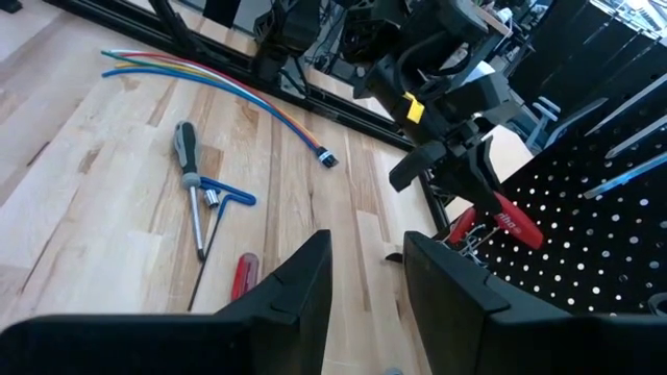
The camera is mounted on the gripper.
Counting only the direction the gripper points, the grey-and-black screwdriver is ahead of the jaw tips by 12.8 inches.
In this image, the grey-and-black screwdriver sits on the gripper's left.
